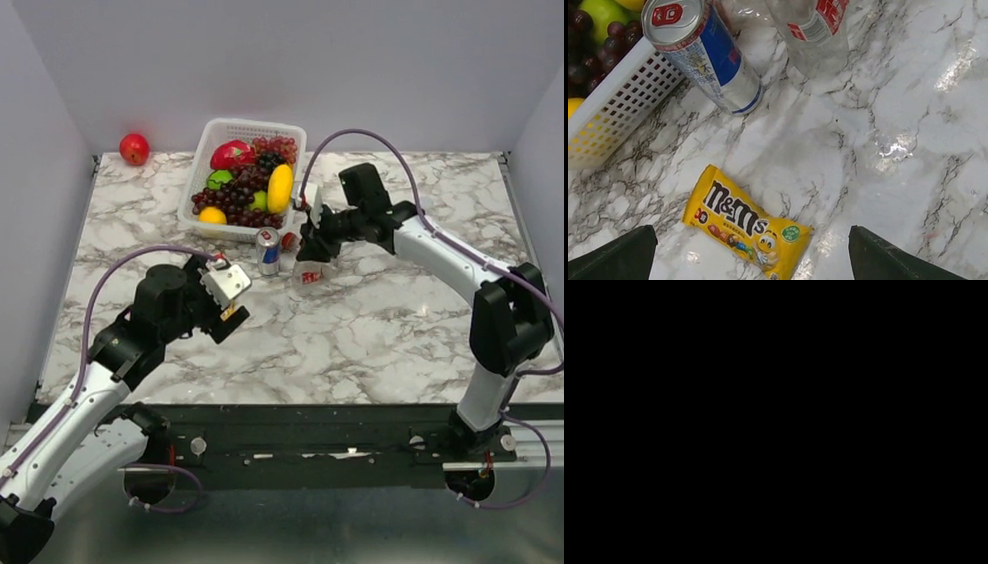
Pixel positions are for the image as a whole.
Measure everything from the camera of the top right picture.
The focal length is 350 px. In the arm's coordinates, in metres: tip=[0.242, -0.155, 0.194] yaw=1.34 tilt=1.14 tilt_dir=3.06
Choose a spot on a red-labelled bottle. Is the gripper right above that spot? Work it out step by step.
Red-labelled bottle: pixel (814, 13)
Going straight down, the gripper lands at: (821, 256)
Error right in the picture ≈ 0.019 m, after correcting for the viewing angle (in raw pixels, the point is left of the landing spot)
Error up in the picture ≈ 0.173 m
Picture right, in the arm's axes = (cos(yaw), sin(yaw)) = (cos(1.34), sin(1.34)) = (0.229, 0.973)
Picture up, in the arm's axes = (-sin(yaw), cos(yaw)) = (-0.973, 0.229)
Move = error right · picture right + error up · picture up = 0.019 · (0.229, 0.973) + 0.173 · (-0.973, 0.229) = (-0.164, 0.058) m
Target = tip + move = (0.242, -0.155) + (-0.164, 0.058) = (0.078, -0.097) m
Length of the move = √((-0.164)² + 0.058²) = 0.174 m
Lined up (within 0.02 m)? 0.174 ≥ 0.02, so no
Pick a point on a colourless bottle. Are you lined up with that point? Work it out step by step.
Colourless bottle: pixel (746, 0)
Going straight down, the gripper lands at: (821, 256)
Error right in the picture ≈ -0.070 m
Error up in the picture ≈ 0.286 m
Picture right, in the arm's axes = (cos(yaw), sin(yaw)) = (cos(1.34), sin(1.34)) = (0.229, 0.973)
Picture up, in the arm's axes = (-sin(yaw), cos(yaw)) = (-0.973, 0.229)
Move = error right · picture right + error up · picture up = -0.070 · (0.229, 0.973) + 0.286 · (-0.973, 0.229) = (-0.294, -0.003) m
Target = tip + move = (0.242, -0.155) + (-0.294, -0.003) = (-0.052, -0.158) m
Length of the move = √((-0.294)² + (-0.003)²) = 0.294 m
Lined up (within 0.02 m)? 0.294 ≥ 0.02, so no
